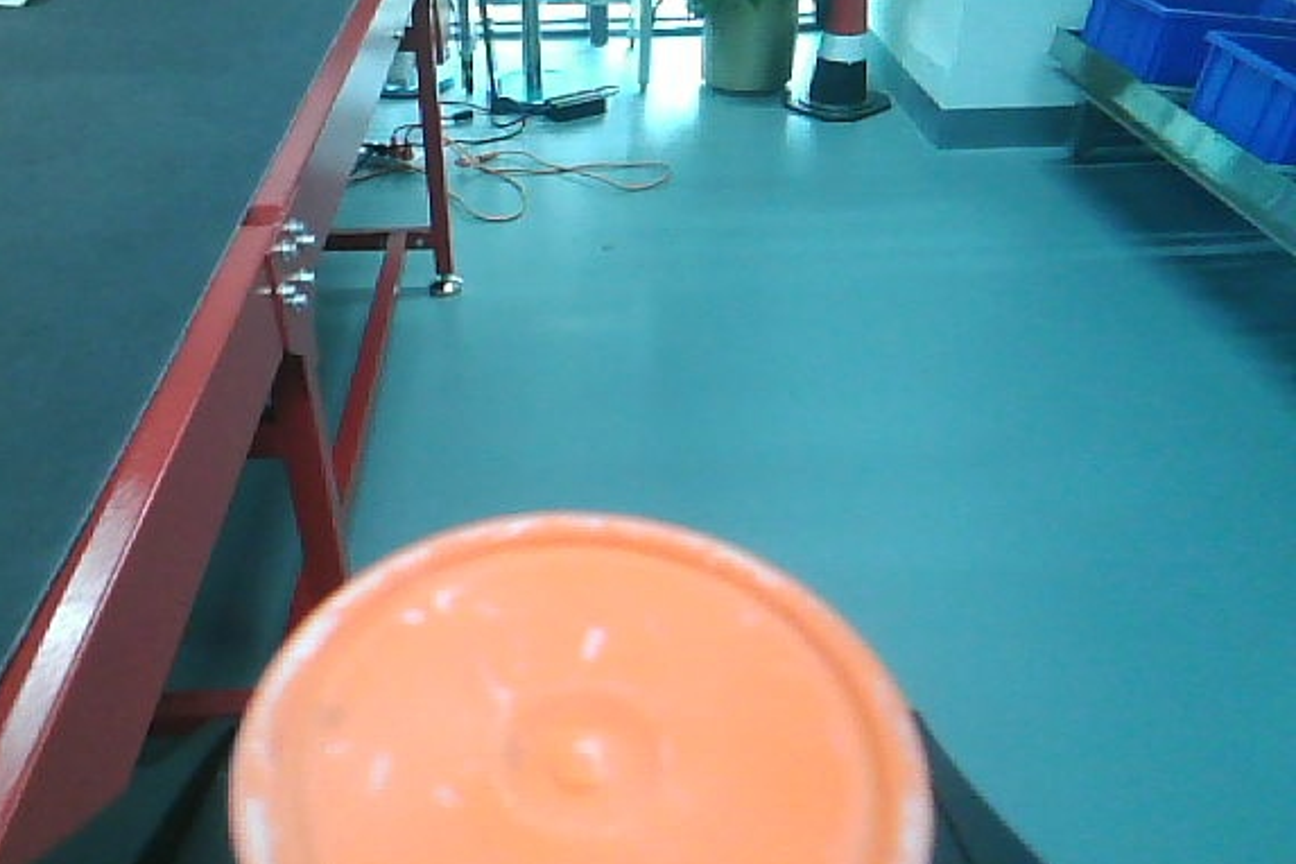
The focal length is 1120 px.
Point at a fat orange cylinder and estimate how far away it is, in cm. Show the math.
Location: (582, 770)
Edge pixels: (231, 787), (928, 787)
Span in pixels = 928 - 231 = 697 px
Real span: about 5.3 cm
Depth = focal length * real span / span in pixels = 1120 * 5.3 / 697 = 8.5 cm
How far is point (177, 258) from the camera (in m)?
0.834
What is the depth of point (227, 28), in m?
1.429
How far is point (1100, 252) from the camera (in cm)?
261.1
